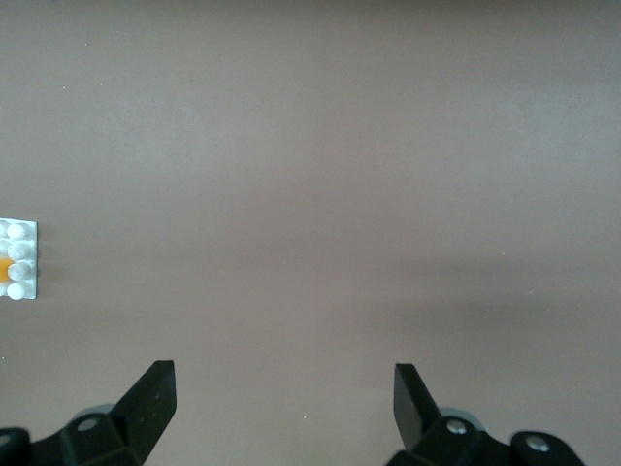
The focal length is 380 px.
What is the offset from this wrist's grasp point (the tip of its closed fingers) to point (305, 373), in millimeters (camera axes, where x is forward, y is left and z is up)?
(462, 2, -172)

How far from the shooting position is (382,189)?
1.901 feet

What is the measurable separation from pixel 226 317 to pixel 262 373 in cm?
11.2

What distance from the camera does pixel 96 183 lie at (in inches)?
22.97

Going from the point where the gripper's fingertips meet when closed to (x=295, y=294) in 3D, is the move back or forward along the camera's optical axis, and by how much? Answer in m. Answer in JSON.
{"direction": "forward", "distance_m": 0.442}

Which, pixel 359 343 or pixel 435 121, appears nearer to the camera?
pixel 435 121

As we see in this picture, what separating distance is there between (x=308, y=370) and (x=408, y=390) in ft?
1.74

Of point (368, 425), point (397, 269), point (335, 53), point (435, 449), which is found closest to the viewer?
point (435, 449)

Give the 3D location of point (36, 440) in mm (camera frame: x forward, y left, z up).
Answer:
(647, 480, -357)

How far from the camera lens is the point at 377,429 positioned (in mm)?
639

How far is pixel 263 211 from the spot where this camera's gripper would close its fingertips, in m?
0.44

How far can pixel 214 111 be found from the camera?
1.853ft

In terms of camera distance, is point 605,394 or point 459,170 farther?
point 605,394

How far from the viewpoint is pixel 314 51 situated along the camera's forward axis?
550 mm

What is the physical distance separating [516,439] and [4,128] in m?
0.74

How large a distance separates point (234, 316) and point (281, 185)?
22.7cm

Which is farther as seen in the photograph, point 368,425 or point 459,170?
point 368,425

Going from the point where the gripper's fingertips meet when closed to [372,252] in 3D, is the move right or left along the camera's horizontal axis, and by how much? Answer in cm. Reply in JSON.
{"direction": "right", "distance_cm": 10.4}

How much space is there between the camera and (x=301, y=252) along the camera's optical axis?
59.5 centimetres

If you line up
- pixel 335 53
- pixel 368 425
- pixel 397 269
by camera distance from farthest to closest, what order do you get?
pixel 368 425
pixel 397 269
pixel 335 53

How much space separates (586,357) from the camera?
2.015 feet

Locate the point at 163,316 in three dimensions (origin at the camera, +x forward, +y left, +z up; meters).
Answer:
(0.614, 0.245, -0.134)

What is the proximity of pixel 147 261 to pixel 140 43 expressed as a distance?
331 millimetres

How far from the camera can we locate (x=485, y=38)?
1.785ft

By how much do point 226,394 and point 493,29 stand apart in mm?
707

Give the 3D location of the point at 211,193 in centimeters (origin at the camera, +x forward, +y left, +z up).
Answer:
(58.4, 15.8, 6.3)

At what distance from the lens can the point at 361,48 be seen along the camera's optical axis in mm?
548
